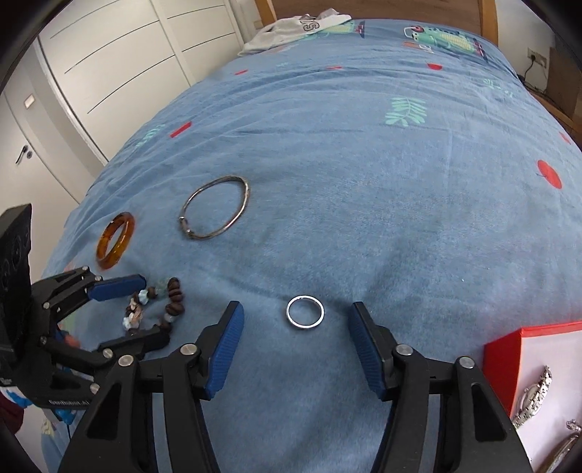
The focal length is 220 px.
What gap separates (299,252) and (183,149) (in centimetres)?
24.4

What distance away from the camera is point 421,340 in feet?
0.304

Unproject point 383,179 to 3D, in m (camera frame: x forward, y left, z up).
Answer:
(0.154, -0.065, 0.051)

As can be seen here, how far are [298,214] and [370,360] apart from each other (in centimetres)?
10.4

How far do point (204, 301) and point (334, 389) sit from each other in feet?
0.315

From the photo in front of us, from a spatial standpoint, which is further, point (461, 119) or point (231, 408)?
point (461, 119)

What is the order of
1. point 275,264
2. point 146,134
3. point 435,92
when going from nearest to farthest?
point 275,264
point 435,92
point 146,134

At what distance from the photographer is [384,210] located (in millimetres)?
139

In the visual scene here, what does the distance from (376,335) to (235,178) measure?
16.9 cm

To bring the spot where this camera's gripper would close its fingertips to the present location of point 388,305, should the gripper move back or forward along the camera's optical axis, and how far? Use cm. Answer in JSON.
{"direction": "back", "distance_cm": 2.2}

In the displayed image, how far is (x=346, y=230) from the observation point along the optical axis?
137 millimetres

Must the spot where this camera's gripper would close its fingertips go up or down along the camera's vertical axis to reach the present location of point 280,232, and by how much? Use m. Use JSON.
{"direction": "up", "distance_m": 0.047}

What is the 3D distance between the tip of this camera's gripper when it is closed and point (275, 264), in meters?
0.031

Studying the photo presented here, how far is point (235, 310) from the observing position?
108 mm

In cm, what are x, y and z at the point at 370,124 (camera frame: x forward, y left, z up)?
(19.8, -7.7, 12.7)

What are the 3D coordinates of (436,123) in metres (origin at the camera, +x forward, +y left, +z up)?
(0.186, -0.157, 0.139)

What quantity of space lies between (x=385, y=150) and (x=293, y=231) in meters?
0.112

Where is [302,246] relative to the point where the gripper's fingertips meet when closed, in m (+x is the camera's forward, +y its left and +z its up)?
(0.009, -0.003, 0.037)

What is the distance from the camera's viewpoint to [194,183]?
0.206m

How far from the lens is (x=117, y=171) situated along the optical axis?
0.343 m

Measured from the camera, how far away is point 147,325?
13.9 cm

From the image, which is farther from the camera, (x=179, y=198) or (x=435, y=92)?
(x=435, y=92)

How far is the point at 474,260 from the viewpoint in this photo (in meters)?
0.105

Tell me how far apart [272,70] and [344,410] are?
0.629 metres

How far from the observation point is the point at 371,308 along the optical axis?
10.9 cm

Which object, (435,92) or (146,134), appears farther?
(146,134)

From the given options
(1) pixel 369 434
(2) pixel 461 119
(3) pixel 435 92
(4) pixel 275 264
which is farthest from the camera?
(3) pixel 435 92
